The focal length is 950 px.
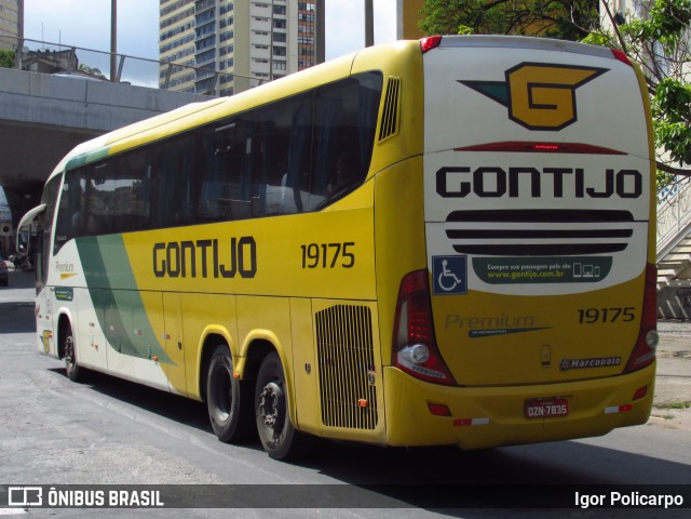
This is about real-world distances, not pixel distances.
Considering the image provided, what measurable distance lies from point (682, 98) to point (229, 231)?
782 centimetres

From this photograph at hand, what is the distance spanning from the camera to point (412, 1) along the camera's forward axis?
126ft

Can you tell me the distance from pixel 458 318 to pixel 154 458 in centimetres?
358

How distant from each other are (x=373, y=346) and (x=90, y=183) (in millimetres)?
8017

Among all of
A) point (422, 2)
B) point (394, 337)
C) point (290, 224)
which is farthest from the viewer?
point (422, 2)

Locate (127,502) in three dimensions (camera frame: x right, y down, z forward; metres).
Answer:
(-1.68, 1.88, 7.36)

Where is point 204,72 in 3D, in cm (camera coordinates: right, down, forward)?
(-465, -615, 3141)

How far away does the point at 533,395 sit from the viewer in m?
7.07

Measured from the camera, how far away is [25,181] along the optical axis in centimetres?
5444

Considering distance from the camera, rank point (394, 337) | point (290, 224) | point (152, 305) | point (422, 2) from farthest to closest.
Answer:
point (422, 2), point (152, 305), point (290, 224), point (394, 337)

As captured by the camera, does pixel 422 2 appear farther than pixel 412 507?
Yes

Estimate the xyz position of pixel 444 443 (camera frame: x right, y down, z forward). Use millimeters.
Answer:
(715, 1333, 6883)

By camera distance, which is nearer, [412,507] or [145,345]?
[412,507]

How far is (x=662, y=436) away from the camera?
10.3 meters

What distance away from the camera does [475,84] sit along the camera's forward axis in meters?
7.14

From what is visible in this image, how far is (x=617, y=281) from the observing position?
7.47m

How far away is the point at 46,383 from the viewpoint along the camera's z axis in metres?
14.7

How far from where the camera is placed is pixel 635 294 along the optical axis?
7.57 meters

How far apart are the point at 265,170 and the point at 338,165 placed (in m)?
1.40

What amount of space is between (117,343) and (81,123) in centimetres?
1720

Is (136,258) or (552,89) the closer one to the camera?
(552,89)

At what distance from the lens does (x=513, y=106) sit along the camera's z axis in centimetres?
718

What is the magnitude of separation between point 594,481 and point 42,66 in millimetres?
24631
